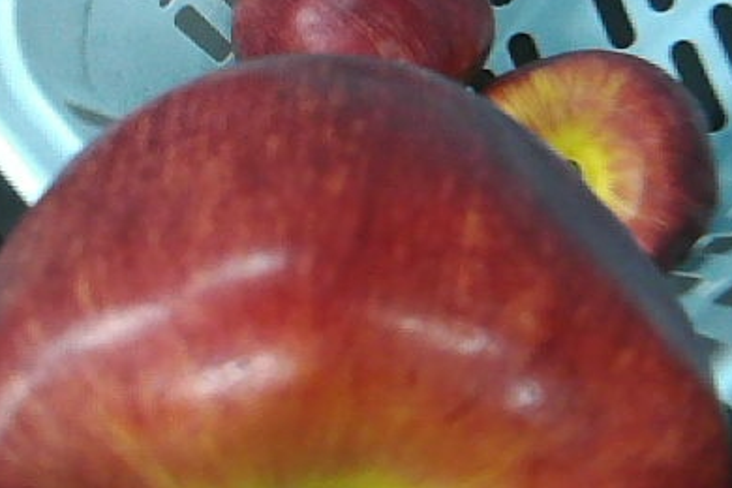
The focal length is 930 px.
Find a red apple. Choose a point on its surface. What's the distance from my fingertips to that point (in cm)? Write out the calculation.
Where the fingertips would meet: pixel (346, 436), depth ≈ 12.0 cm
Red apple: pixel (607, 107), depth ≈ 26.6 cm
Forward = object depth − fingertip depth = 26.6 − 12.0 = 14.6 cm
Right of the fingertips ≈ 7.4 cm
Down from the fingertips ≈ -5.8 cm
Total distance = √(forward² + right² + down²) = √(14.6² + 7.4² + (-5.8)²) = 17.4 cm
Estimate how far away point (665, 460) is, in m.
0.08
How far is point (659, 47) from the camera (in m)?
0.33
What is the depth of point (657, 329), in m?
0.08
